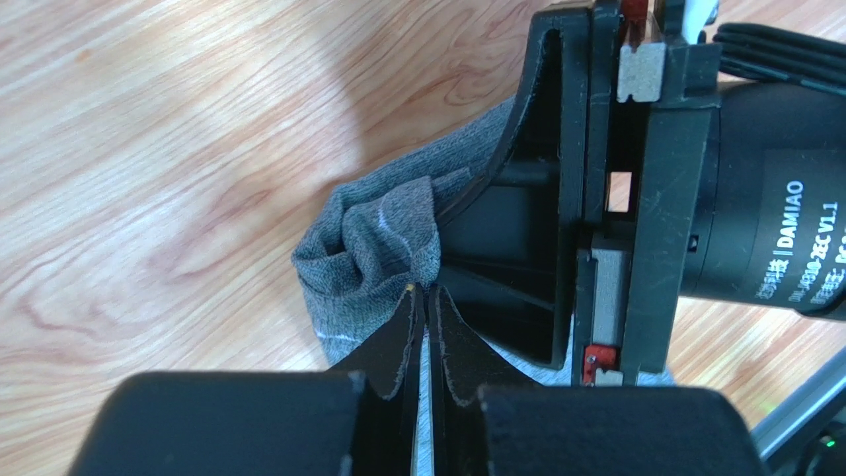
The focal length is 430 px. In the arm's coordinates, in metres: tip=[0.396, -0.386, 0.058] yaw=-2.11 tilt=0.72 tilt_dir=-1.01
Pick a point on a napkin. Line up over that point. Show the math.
Napkin: pixel (369, 248)
Spot straight below the gripper: (390, 262)
Offset right in the image ≈ -0.015 m
Offset up in the image ≈ 0.015 m
Image right, in the arm's axes = (cos(yaw), sin(yaw)) = (cos(-2.11), sin(-2.11)) = (-0.513, -0.858)
Image up, in the arm's axes = (-sin(yaw), cos(yaw)) = (0.858, -0.513)
Move = offset right × image right + offset up × image up = -0.015 × (-0.513, -0.858) + 0.015 × (0.858, -0.513) = (0.021, 0.005) m
New position = tip + move = (0.396, -0.386) + (0.021, 0.005) = (0.417, -0.381) m
Distance to move = √(0.021² + 0.005²) = 0.022 m
Lined up before moving (within 0.02 m)? 0.022 ≥ 0.02, so no
